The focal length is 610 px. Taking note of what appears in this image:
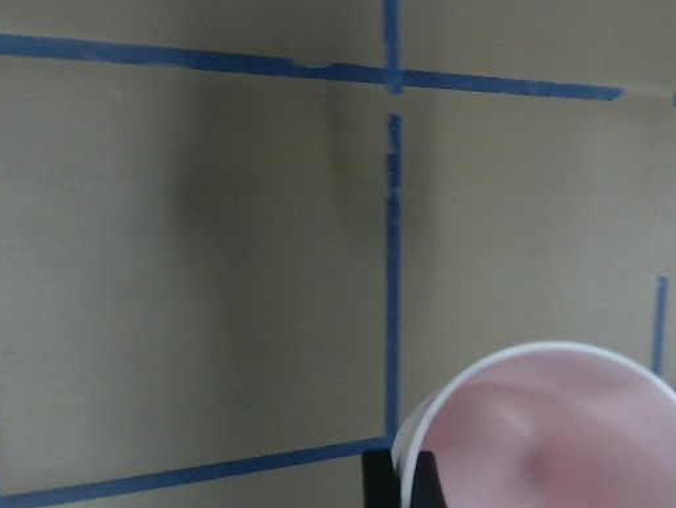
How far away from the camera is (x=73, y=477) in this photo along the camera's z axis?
1.058 ft

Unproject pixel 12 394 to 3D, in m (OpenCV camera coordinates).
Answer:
(-0.165, 0.071, 0.309)

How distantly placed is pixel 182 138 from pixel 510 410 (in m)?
0.21

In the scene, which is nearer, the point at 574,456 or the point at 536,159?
the point at 574,456

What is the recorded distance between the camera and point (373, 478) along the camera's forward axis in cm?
14.1

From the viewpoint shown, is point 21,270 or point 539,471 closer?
point 539,471

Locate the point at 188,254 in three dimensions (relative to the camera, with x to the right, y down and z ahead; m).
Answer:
(-0.080, 0.000, 0.327)

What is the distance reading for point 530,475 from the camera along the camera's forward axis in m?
0.20

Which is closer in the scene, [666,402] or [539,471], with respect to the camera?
[666,402]

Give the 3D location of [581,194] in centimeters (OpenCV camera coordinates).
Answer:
(15.8, -3.9, 39.2)

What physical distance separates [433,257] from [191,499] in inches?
7.82

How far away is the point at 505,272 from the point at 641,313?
0.374 feet

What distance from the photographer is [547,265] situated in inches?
15.38

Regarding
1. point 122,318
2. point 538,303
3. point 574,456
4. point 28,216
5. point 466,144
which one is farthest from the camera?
point 538,303

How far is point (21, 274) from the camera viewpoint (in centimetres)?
30.3

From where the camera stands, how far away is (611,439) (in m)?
0.18

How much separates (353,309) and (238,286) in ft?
0.23

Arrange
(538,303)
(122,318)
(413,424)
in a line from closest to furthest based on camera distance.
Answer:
(413,424), (122,318), (538,303)

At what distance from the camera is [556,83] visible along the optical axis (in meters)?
0.38

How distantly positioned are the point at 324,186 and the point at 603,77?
0.20 meters

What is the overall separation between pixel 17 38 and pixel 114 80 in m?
0.04

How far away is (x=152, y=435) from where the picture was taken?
1.090 feet

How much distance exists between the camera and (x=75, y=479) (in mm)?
323
